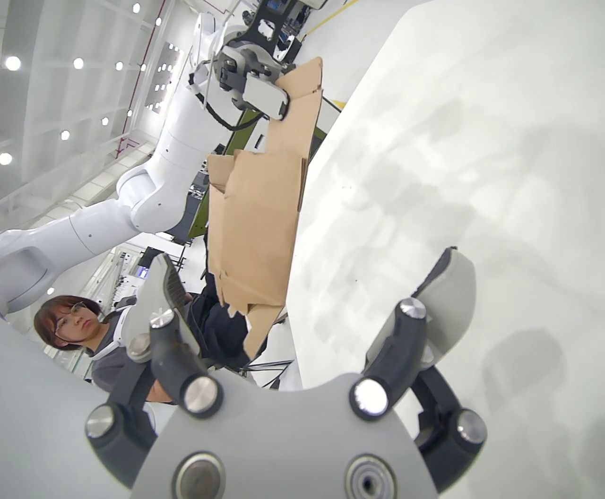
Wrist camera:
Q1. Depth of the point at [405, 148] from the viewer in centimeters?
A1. 31.2 cm.

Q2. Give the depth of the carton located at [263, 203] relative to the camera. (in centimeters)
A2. 17.7 cm.

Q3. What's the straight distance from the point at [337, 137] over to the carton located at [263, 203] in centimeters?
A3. 39.9 cm.

